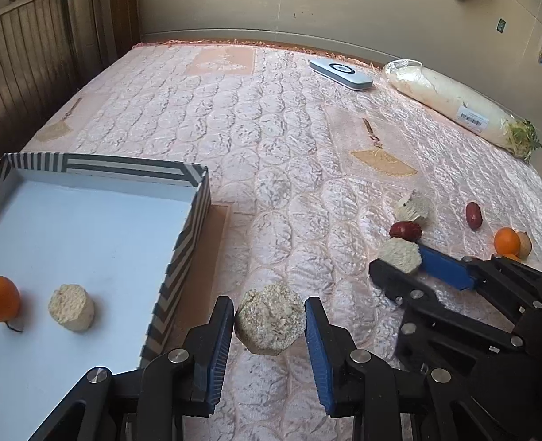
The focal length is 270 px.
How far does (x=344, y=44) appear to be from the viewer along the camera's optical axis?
60.8cm

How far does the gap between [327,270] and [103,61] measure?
707 millimetres

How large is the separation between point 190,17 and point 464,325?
2.620 feet

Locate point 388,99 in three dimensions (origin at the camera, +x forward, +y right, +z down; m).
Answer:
(0.374, 0.185, -0.194)

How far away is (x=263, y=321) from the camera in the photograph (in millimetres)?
109

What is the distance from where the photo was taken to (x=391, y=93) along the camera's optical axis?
1.290 ft

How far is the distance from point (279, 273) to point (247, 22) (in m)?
0.69

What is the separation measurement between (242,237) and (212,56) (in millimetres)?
369

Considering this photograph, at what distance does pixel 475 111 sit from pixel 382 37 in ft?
1.31

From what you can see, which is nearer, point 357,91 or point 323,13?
point 357,91

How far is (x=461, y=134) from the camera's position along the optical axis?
34.8cm

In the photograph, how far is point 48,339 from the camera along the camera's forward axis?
0.382 feet

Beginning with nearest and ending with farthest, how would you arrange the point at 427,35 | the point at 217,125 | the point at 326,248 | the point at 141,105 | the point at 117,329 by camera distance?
the point at 117,329 → the point at 326,248 → the point at 217,125 → the point at 141,105 → the point at 427,35

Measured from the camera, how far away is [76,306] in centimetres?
12.0

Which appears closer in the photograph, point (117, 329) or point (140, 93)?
point (117, 329)

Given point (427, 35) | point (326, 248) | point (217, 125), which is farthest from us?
point (427, 35)

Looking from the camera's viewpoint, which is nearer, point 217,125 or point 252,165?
point 252,165

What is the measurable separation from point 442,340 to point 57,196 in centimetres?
28.7

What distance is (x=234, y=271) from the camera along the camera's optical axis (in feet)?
0.55

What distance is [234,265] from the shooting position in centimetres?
16.9

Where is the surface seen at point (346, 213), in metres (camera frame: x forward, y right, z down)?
(0.209, 0.059, -0.006)

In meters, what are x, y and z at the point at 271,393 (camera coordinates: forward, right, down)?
(0.124, 0.000, 0.091)

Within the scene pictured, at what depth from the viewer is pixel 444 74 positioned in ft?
2.04
